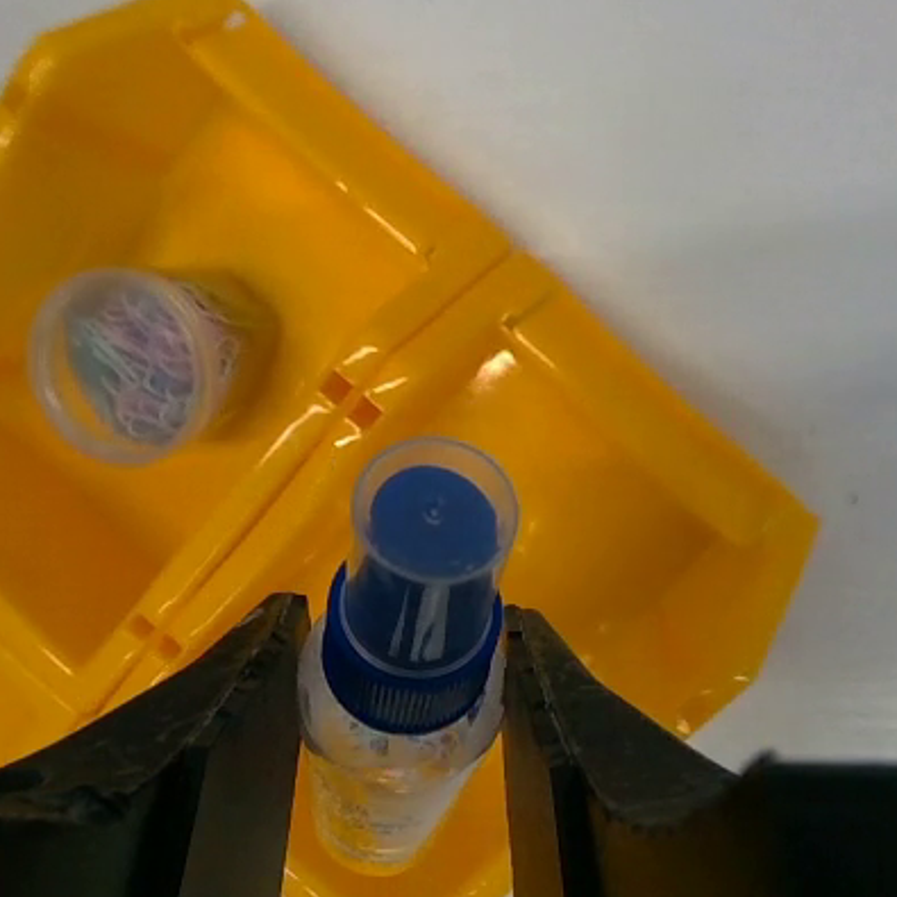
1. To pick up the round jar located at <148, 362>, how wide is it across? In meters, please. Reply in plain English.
0.060 m
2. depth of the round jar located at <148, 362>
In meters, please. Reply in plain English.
It's 0.268 m away.
